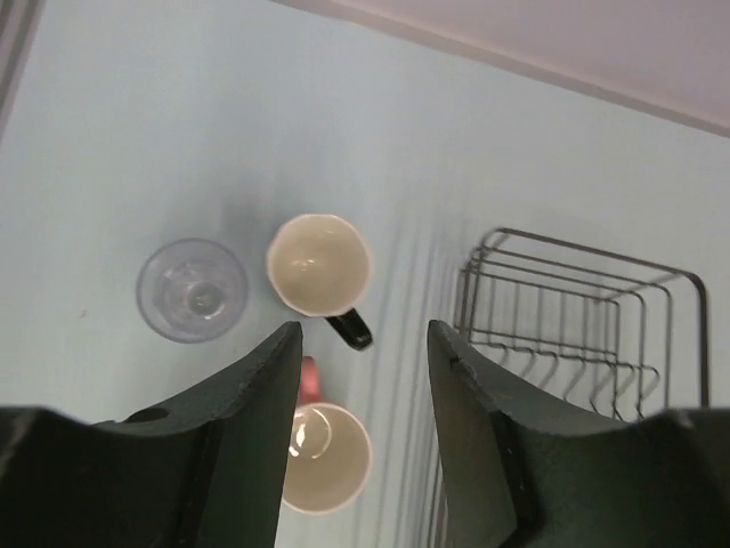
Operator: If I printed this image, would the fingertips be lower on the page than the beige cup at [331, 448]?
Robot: no
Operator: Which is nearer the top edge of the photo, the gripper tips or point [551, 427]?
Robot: the gripper tips
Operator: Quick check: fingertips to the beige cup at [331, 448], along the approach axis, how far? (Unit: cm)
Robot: approx. 5.5 cm
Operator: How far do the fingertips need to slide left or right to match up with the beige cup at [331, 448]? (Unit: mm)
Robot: 32 mm left
